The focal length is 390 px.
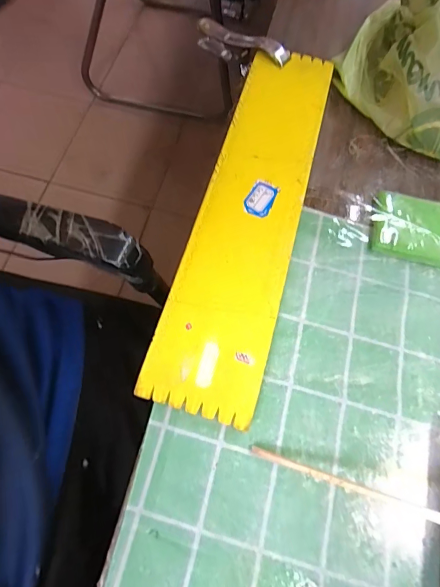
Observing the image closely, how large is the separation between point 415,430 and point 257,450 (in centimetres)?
11.2

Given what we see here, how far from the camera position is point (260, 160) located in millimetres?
327

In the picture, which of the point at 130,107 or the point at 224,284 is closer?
the point at 224,284

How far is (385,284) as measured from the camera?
0.31 metres

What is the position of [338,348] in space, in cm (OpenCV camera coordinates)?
(8.8, 3.8, 30.0)

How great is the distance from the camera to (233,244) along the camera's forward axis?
30.7cm

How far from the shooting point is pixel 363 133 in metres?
0.35

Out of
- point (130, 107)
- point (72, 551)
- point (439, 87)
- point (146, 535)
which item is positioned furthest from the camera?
point (130, 107)

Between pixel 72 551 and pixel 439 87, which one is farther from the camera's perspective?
pixel 72 551

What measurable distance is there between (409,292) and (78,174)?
1118 millimetres

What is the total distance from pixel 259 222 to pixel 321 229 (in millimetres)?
55

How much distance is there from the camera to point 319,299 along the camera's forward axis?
0.31 metres

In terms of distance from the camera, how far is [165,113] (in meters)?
1.14

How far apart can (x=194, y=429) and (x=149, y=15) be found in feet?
4.89

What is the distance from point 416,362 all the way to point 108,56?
1.57 meters

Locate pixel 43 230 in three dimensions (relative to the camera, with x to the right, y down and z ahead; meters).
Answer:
(-0.164, -0.060, 0.358)

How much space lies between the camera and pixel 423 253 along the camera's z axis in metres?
0.31

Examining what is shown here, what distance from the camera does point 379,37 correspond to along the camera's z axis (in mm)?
364

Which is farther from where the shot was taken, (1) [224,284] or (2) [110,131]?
(2) [110,131]

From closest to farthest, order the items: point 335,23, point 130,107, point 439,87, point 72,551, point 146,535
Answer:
point 146,535 → point 439,87 → point 72,551 → point 335,23 → point 130,107

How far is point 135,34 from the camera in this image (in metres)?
1.33

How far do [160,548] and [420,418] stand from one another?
0.19 m

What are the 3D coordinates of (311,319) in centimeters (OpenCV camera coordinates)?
(7.0, 1.7, 30.4)
